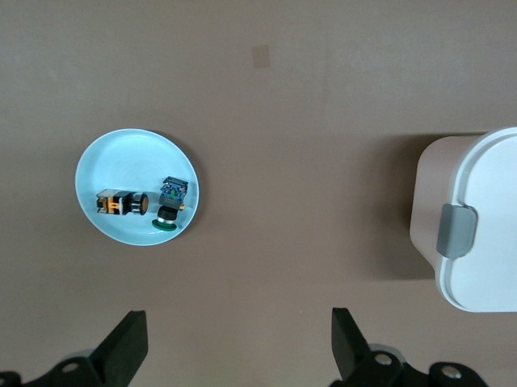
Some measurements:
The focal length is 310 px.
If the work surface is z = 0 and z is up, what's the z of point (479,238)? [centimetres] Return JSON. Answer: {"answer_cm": 15.6}
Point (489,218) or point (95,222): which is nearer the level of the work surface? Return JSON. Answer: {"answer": "point (95,222)"}
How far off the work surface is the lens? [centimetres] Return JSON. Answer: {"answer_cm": 48.1}
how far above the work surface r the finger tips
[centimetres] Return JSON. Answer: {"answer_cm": 34.1}
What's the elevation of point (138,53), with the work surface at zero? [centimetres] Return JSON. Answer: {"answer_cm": 0.0}
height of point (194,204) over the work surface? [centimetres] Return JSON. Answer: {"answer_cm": 1.6}
